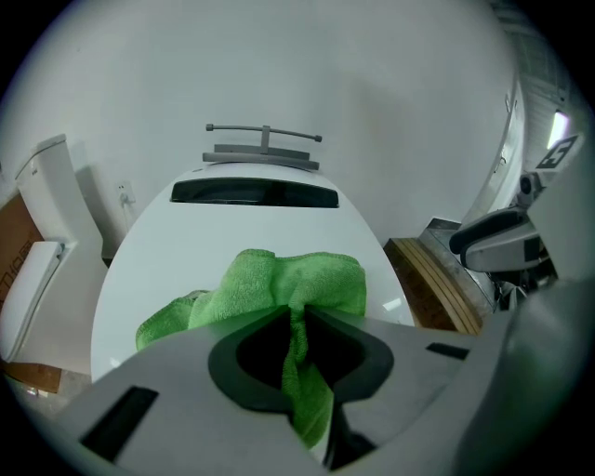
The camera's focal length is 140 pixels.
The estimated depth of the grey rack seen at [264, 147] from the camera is 30 cm.
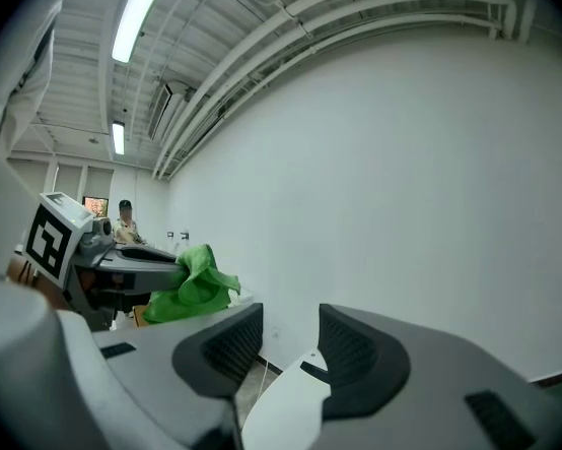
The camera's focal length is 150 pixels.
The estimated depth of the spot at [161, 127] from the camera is 184 cm.
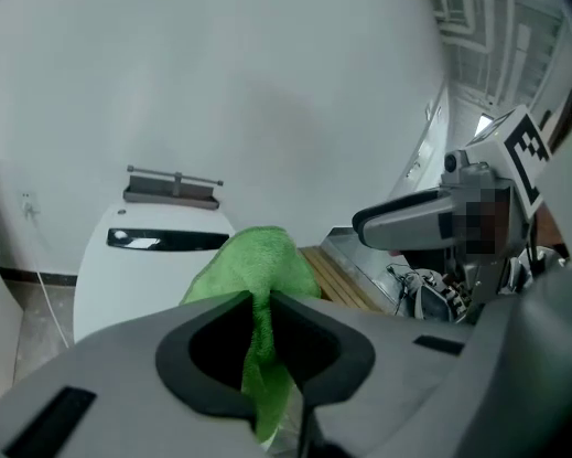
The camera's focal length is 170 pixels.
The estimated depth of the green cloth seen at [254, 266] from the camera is 12 cm.
